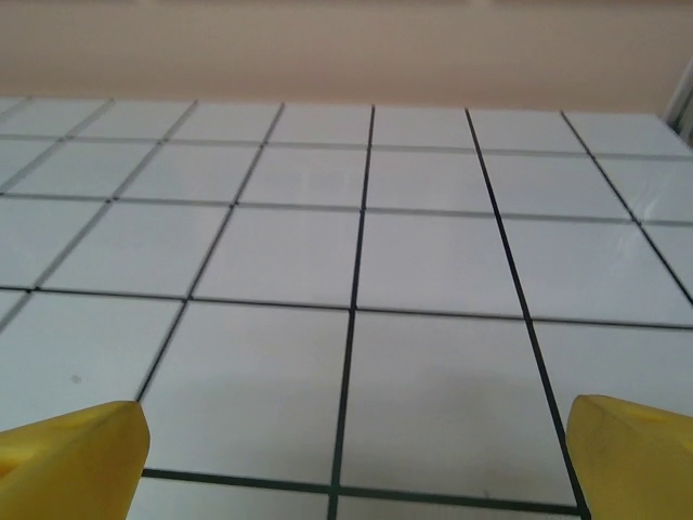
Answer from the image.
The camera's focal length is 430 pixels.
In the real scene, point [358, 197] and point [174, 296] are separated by 6.1 inches, point to point.
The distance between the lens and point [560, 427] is 7.6 inches.
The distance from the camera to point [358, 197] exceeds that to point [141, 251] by 1.8 inches.
